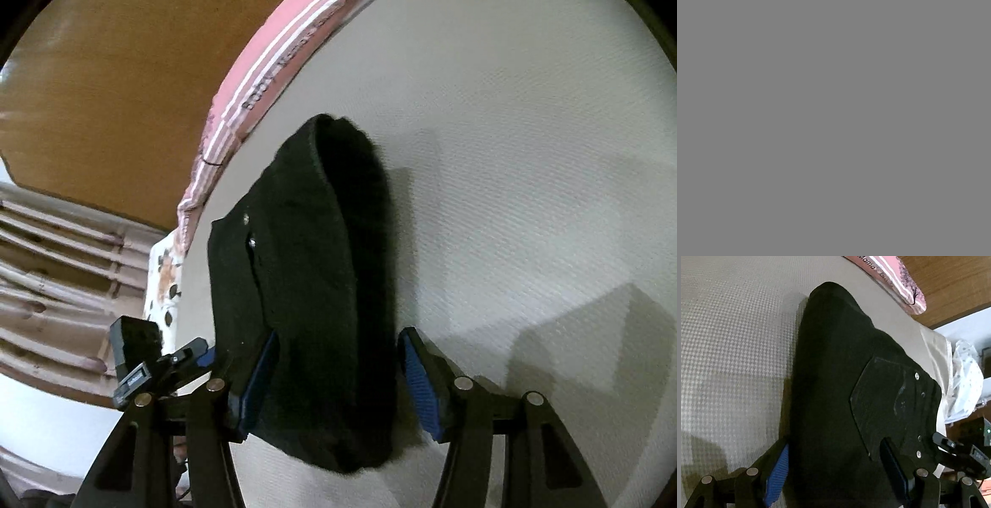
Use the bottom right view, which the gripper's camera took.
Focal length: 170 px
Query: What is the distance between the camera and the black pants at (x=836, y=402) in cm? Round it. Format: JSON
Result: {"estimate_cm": 13}
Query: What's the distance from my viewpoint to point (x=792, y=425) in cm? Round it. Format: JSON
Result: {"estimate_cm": 11}
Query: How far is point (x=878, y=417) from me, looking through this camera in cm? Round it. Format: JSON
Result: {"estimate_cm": 16}
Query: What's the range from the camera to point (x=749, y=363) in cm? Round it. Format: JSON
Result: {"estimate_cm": 12}
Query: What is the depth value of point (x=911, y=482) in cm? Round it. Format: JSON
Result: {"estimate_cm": 7}
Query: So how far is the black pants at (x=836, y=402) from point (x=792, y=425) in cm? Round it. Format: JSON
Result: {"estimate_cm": 4}
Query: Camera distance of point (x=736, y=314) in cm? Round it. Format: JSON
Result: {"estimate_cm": 12}
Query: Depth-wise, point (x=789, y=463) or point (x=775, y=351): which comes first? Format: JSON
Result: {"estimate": "point (x=789, y=463)"}
